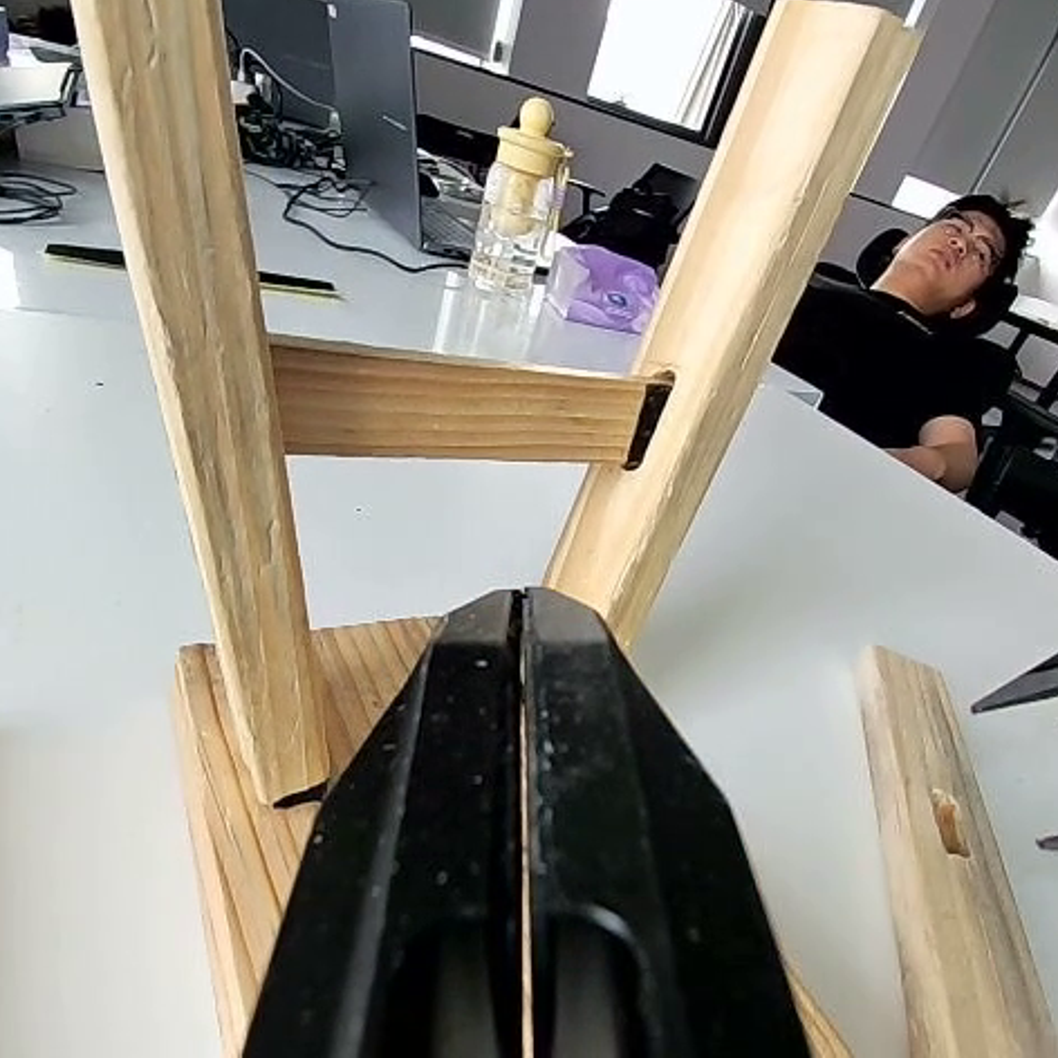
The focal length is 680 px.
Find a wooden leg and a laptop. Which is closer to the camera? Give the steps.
Wooden leg: pixel (830, 61), depth ≈ 15.8 cm
Laptop: pixel (373, 61), depth ≈ 80.3 cm
Comparison: 15.8 < 80.3
Answer: wooden leg
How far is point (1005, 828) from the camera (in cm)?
27.9
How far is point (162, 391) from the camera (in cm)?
12.5
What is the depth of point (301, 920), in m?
0.054
